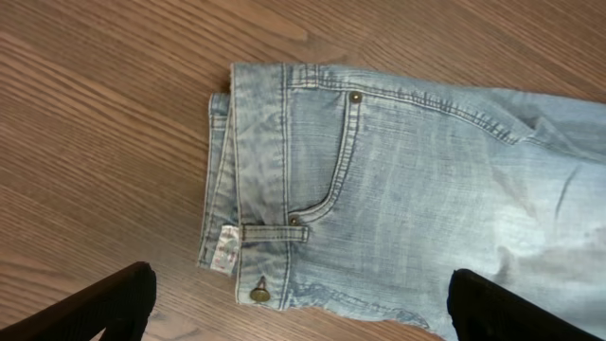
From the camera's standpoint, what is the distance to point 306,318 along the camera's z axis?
291mm

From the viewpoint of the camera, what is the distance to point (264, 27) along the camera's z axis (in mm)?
266

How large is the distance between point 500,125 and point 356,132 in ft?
0.455

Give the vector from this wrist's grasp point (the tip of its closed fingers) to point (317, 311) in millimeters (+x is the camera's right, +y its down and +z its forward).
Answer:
(14, 99, 197)

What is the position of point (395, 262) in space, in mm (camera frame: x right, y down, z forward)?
(84, 85, 284)

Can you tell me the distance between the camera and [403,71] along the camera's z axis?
281 mm

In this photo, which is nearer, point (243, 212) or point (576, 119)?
point (243, 212)

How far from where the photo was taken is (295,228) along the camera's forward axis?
271mm

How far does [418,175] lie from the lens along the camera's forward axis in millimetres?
279

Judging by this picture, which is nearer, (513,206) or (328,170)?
(328,170)

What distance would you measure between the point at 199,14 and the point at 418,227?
0.888ft

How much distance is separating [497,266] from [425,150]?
141 millimetres

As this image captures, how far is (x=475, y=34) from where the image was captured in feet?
0.934

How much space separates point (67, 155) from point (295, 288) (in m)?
0.226

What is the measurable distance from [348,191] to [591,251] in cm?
26.1

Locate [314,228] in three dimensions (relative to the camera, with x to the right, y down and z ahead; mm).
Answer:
(10, 51, 274)

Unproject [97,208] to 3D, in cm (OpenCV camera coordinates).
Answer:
(-17.9, 3.2, 26.4)

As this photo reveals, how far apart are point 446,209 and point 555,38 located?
19.7 centimetres

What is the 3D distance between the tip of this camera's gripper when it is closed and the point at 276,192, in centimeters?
17.4

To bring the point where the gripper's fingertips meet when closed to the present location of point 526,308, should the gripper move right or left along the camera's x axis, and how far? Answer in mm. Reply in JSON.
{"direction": "right", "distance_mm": 50}

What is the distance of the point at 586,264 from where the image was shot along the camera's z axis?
309 mm

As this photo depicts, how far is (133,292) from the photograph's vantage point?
8.4 cm

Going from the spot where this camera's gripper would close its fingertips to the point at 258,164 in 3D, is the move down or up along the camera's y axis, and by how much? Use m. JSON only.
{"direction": "up", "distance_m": 0.040}

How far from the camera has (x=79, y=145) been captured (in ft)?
0.848

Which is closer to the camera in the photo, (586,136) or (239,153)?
(239,153)
